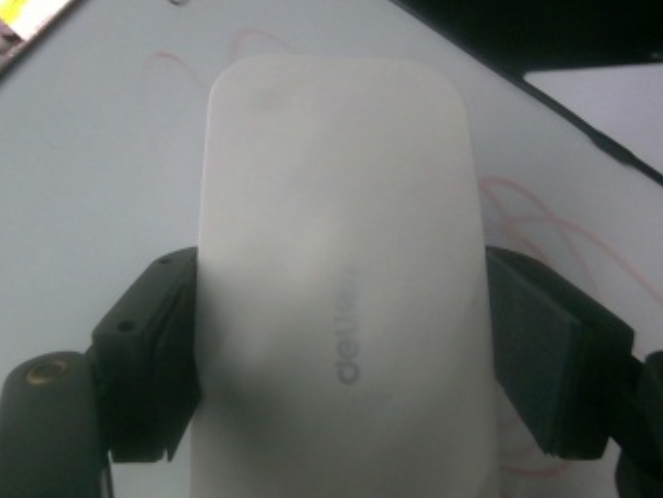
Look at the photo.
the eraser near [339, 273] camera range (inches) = 4
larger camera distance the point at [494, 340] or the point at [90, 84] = point at [90, 84]
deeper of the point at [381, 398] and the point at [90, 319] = point at [90, 319]
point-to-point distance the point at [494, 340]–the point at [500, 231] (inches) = 2
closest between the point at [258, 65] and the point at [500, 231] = point at [258, 65]
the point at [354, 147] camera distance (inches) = 4
